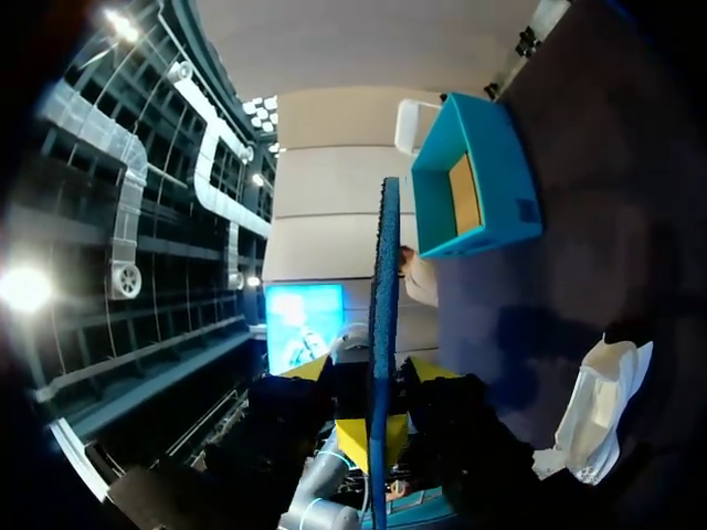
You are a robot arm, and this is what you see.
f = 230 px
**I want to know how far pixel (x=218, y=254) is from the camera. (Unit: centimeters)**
approximately 483.1 cm

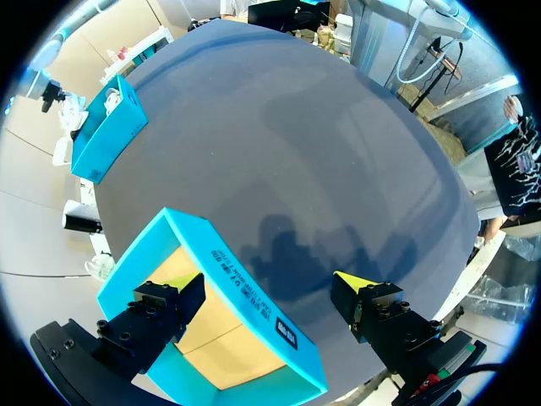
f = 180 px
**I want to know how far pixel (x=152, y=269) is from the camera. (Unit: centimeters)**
approximately 32.9 cm

